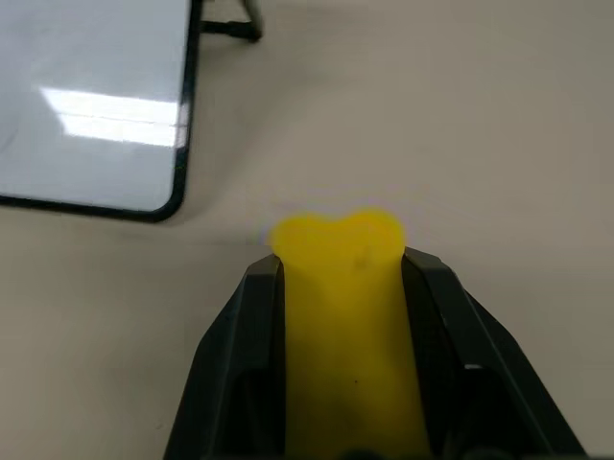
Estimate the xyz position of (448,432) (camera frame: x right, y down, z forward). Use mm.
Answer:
(25, 35, 65)

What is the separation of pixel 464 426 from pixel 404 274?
0.033 m

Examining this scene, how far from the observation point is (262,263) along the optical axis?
0.286ft

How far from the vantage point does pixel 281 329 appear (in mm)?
77

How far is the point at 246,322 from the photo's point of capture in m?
0.067

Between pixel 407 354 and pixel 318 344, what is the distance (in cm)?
1.9

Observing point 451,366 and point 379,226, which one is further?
point 379,226

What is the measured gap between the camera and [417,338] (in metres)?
0.078

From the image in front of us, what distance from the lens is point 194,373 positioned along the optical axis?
0.204ft

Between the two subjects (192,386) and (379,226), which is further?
(379,226)

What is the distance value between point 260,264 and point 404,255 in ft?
0.111

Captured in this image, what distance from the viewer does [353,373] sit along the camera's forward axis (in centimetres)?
8.0

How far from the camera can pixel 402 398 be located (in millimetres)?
77

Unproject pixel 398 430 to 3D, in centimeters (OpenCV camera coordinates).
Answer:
(1.9, 4.0, 7.4)

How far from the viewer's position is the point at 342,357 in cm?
8.1

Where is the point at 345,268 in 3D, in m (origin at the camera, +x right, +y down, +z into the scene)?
(0.010, 0.009, 0.088)

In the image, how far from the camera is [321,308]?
0.086 metres

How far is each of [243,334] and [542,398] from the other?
0.049 m

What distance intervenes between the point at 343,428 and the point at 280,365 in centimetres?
2.1

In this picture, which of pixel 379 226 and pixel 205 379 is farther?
pixel 379 226
